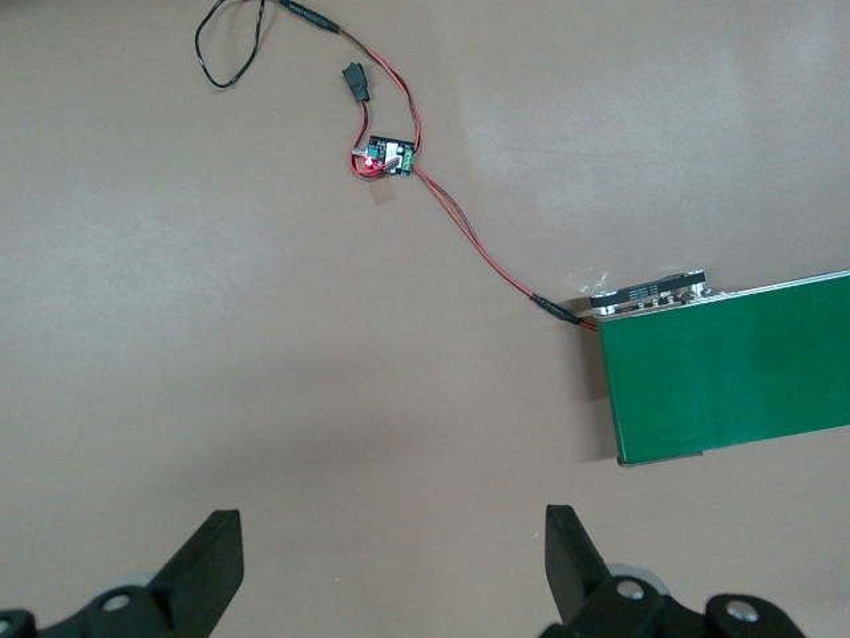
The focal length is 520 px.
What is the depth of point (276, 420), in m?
0.605
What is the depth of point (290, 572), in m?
0.631
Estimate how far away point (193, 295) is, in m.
0.589
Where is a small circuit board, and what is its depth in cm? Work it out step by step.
Location: (391, 153)
Opposite edges: (367, 152), (412, 160)
Span in pixels = sqrt((412 - 367)^2 + (160 - 152)^2) = 46 px
Physical span: about 4.8 cm
Depth = focal length * physical span / span in pixels = 520 * 4.8 / 46 = 54.3 cm
